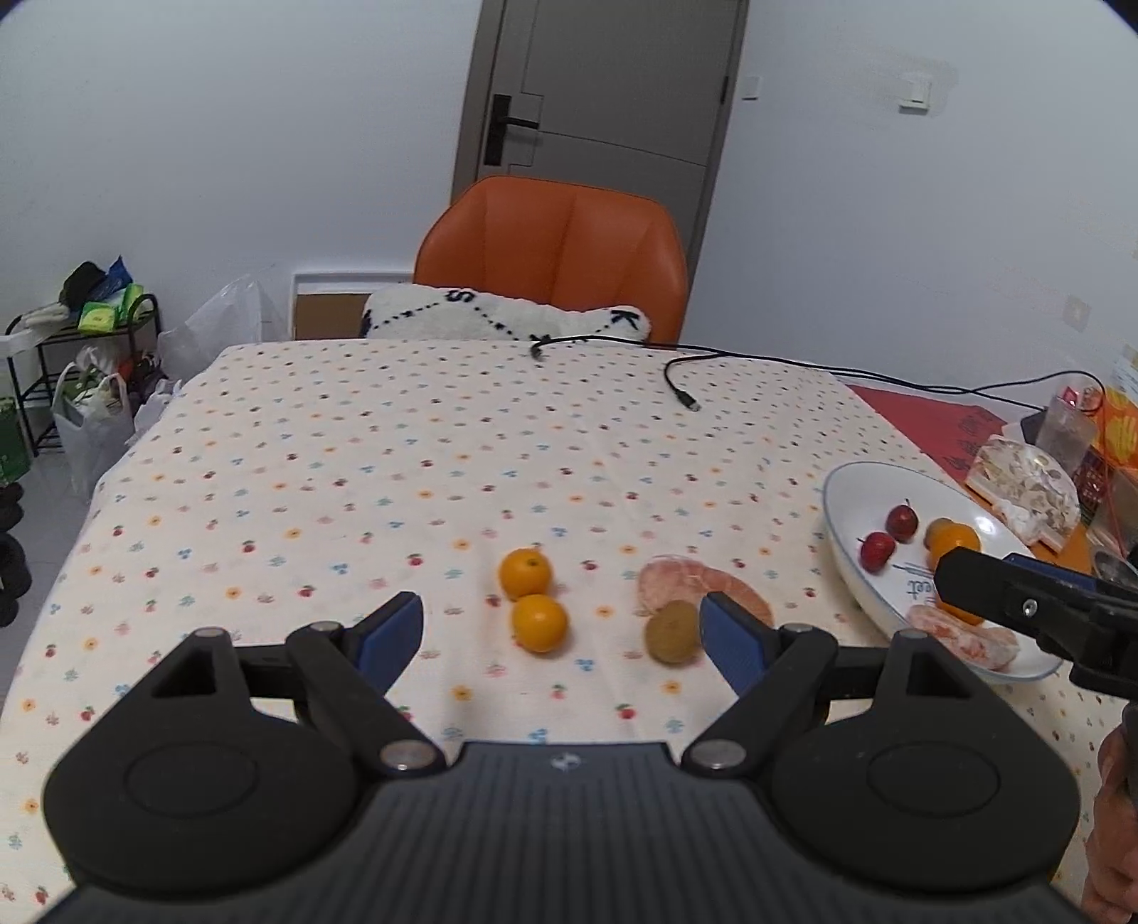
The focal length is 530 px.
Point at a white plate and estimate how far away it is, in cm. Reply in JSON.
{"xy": [859, 492], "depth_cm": 33.0}
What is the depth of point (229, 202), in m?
1.248
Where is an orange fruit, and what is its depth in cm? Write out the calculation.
Position in the image: (539, 620)
Opposite edges: (539, 594), (539, 653)
Apparent size = 653 - 594 = 59 px
True size ~ 2.5 cm
Depth = focal length * true size / apparent size = 530 * 2.5 / 59 = 22.5 cm
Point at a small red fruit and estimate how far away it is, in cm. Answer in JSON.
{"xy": [879, 546], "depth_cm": 28.2}
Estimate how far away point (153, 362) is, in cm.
131.1
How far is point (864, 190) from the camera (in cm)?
101.0
